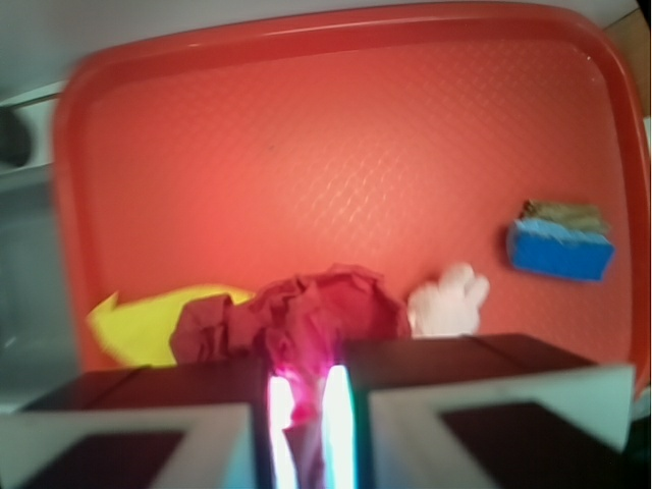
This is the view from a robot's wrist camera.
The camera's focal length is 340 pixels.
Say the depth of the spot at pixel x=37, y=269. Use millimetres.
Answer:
231
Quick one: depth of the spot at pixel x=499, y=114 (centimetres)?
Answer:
22.1
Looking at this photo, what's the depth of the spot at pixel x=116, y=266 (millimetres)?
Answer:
225
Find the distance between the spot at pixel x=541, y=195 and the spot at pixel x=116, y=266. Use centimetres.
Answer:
29.7
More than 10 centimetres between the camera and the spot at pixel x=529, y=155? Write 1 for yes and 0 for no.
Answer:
1
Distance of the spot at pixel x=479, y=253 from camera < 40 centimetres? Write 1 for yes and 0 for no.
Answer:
1
